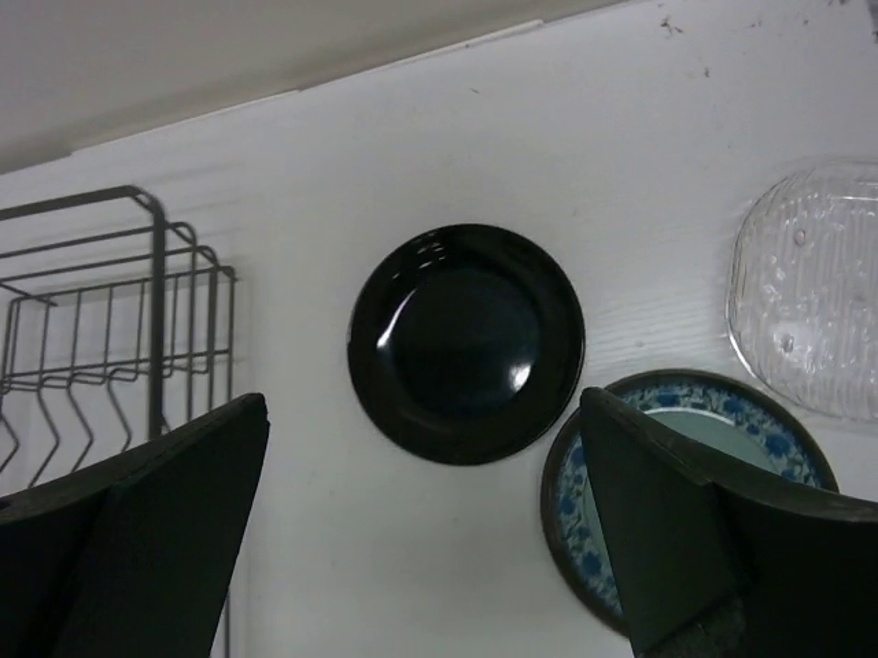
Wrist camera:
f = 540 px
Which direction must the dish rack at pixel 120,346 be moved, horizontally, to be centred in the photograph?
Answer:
right
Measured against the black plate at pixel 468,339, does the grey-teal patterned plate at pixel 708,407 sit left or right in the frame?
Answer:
right
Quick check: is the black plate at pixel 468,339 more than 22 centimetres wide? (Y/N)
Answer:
N
